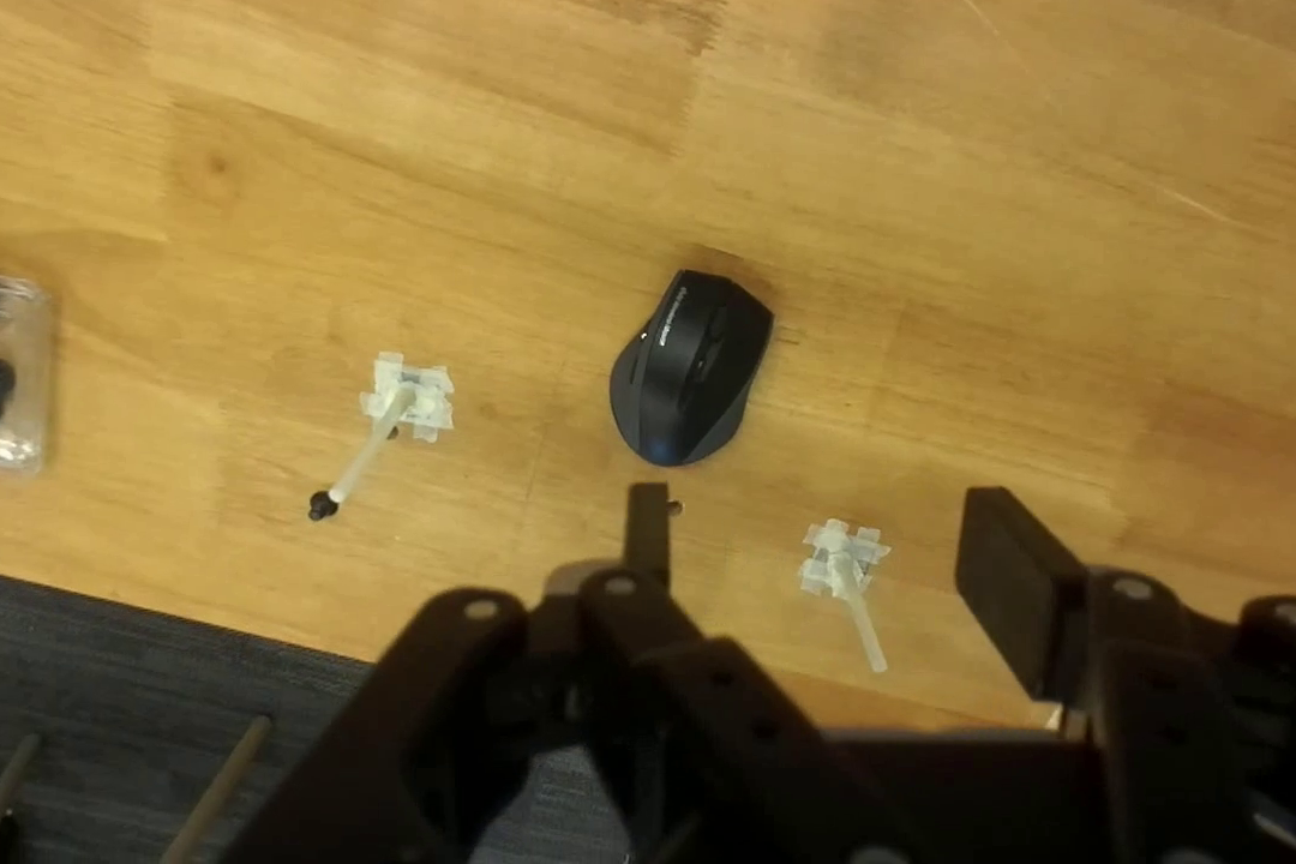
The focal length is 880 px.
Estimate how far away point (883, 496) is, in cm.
47.5
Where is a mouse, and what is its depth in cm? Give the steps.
Location: (681, 376)
Edge pixels: (636, 452), (748, 293)
Size in the image = sqrt((748 - 636)**2 + (452 - 293)**2) = 194 px
True size ~ 9.7 cm
Depth = focal length * true size / size in the image = 880 * 9.7 / 194 = 44.0 cm
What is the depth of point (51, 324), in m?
0.448
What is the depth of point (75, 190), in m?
0.424
